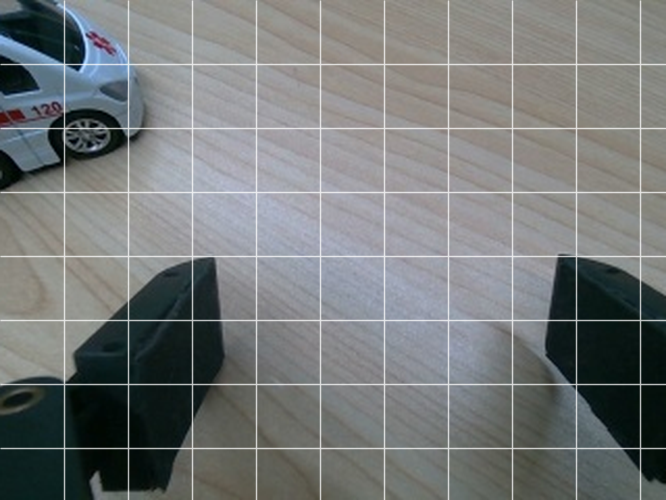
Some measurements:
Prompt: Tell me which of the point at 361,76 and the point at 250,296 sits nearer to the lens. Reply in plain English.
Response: Closer: the point at 250,296

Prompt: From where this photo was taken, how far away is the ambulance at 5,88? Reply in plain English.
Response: It's about 11.2cm away.

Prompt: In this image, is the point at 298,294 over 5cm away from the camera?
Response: yes

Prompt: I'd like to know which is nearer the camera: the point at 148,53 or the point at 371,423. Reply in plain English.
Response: The point at 371,423.

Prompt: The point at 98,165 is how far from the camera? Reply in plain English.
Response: The depth is 13.3cm.

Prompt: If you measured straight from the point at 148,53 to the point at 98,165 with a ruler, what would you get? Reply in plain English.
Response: 5.1cm

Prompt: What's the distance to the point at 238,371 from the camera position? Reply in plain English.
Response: 10.4cm from the camera.

